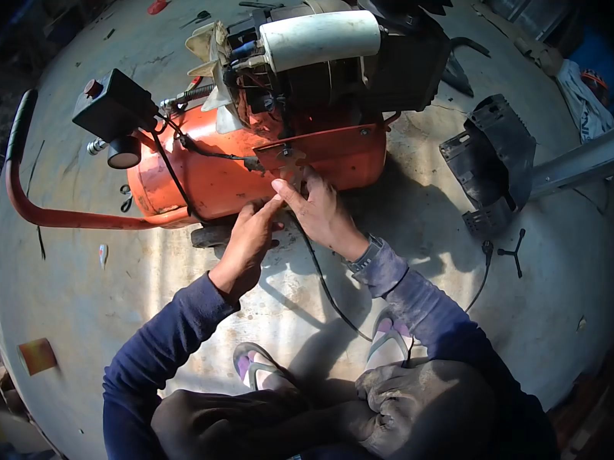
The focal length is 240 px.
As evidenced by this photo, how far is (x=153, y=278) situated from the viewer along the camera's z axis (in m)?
0.578

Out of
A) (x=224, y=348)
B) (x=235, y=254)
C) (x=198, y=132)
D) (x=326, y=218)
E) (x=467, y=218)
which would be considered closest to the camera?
(x=235, y=254)

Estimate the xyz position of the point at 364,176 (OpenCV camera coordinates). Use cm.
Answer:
(9.7, -9.1, 38.8)

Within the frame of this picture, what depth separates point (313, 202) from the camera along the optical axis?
0.297m

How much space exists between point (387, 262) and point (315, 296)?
30.4 centimetres

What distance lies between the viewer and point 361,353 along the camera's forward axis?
527mm

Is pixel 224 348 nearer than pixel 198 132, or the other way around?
pixel 198 132

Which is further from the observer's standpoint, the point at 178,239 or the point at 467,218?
the point at 178,239

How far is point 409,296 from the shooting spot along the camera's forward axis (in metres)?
0.280

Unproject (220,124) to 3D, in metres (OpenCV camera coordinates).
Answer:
(-0.094, -0.117, 0.230)

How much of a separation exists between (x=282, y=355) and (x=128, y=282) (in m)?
0.533

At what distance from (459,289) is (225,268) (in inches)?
23.62

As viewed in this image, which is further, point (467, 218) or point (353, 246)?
point (467, 218)

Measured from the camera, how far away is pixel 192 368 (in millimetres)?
544

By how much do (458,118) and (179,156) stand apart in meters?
0.787

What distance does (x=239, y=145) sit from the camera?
32.1cm

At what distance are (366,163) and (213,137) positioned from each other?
24.0 cm

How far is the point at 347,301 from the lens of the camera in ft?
1.777

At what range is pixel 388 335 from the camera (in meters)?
0.493

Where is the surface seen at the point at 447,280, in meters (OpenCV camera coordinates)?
(0.379, 0.132, 0.545)

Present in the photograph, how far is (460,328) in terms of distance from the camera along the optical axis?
256 millimetres

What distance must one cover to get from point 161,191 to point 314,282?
1.274ft

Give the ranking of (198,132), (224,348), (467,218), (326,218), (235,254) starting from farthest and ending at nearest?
(224,348), (467,218), (198,132), (326,218), (235,254)
